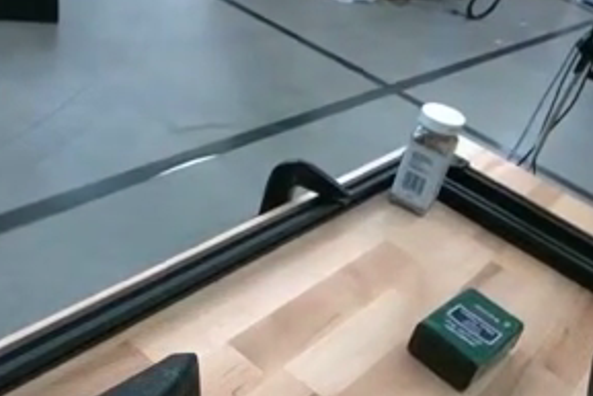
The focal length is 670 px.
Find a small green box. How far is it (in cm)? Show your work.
Location: (464, 337)
Edges: (434, 313), (496, 361)
Size in pixels = √((496 - 434)² + (361 - 313)²) = 78 px
Real size ≈ 5.9 cm
Distance from the camera = focal length · real size / size in pixels = 670 · 5.9 / 78 = 50.7 cm
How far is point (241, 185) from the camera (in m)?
2.27
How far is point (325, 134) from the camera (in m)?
2.71
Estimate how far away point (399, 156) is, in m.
0.76
